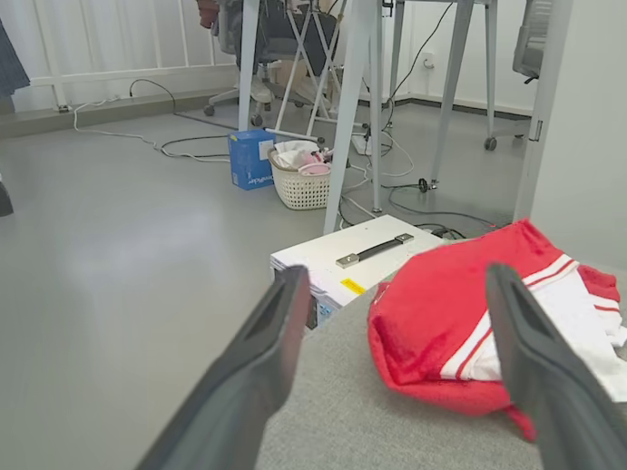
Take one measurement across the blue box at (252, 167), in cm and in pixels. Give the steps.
Real size: about 20.1 cm
Opposite edges: (249, 131), (255, 187)
Size in the image = sqrt((255 - 249)^2 + (187 - 131)^2) = 56 px
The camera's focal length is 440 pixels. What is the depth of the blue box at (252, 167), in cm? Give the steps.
Distance = focal length * real size / size in the image = 440 * 20.1 / 56 = 157.9 cm
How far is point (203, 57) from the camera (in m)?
2.84
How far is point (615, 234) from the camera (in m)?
0.70
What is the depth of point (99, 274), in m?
1.12
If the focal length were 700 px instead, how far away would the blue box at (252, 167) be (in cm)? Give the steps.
Distance = focal length * real size / size in the image = 700 * 20.1 / 56 = 251.3 cm
